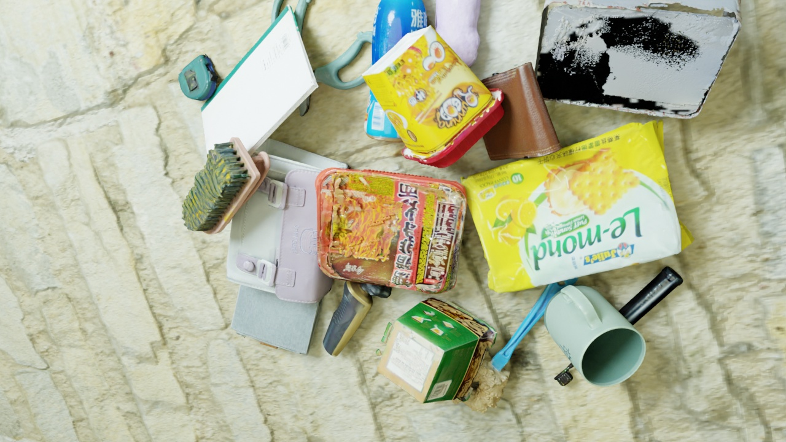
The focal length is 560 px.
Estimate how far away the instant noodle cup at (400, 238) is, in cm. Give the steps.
Edge pixels: (317, 231), (462, 231)
Physical size ≈ 18.7 cm
Size in pixels = 462 - 317 = 145 px
Distance = focal length × physical size / size in pixels = 560 × 18.7 / 145 = 72.2 cm
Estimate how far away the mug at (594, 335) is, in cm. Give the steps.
Edge pixels: (553, 296), (632, 375)
Physical size ≈ 13.3 cm
Size in pixels = √((632 - 553)² + (375 - 296)²) = 112 px
Distance = focal length × physical size / size in pixels = 560 × 13.3 / 112 = 66.5 cm
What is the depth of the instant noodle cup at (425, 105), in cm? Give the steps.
Edge pixels: (386, 53), (473, 145)
Physical size ≈ 14.0 cm
Size in pixels = √((473 - 386)² + (145 - 53)²) = 127 px
Distance = focal length × physical size / size in pixels = 560 × 14.0 / 127 = 61.7 cm
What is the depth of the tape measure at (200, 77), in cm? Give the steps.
Edge pixels: (201, 54), (201, 100)
Physical size ≈ 6.4 cm
Size in pixels = 100 - 54 = 46 px
Distance = focal length × physical size / size in pixels = 560 × 6.4 / 46 = 77.9 cm
